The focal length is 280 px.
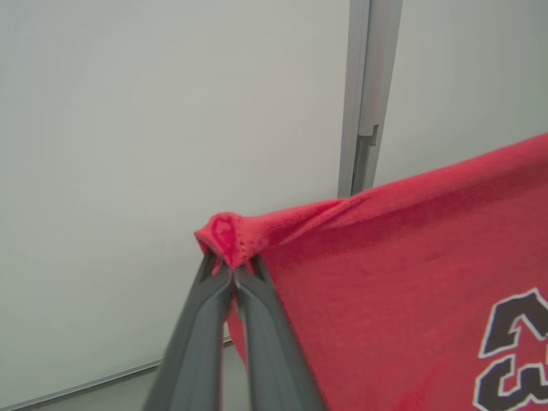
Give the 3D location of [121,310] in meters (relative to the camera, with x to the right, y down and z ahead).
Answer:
(-0.258, 0.179, 0.438)

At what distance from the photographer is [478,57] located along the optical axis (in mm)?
476

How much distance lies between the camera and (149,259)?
0.410m

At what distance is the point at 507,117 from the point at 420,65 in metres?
0.267

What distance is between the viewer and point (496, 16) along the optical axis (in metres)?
0.451

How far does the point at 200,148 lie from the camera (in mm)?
360

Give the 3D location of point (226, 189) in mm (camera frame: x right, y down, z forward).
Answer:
(-69, -23, 407)

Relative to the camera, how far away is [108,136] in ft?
1.006

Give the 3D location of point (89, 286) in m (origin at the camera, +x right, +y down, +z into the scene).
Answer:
(-0.282, 0.125, 0.390)

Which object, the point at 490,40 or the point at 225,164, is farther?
the point at 490,40

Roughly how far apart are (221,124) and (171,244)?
194 millimetres

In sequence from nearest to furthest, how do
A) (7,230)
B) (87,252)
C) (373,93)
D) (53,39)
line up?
(53,39) → (7,230) → (87,252) → (373,93)

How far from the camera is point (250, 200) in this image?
43.3cm

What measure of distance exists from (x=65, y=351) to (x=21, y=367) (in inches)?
3.22

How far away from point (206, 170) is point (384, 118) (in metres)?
0.288

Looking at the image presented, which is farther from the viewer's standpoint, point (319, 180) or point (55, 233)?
point (319, 180)

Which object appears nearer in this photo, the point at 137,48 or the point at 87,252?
the point at 137,48

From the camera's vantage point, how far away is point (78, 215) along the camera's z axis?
334 millimetres

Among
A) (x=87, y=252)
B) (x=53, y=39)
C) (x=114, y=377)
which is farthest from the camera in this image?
(x=114, y=377)

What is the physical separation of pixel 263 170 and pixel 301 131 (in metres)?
0.076

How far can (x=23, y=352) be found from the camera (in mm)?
400

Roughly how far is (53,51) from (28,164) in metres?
0.126

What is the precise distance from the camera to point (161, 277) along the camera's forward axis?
17.15 inches
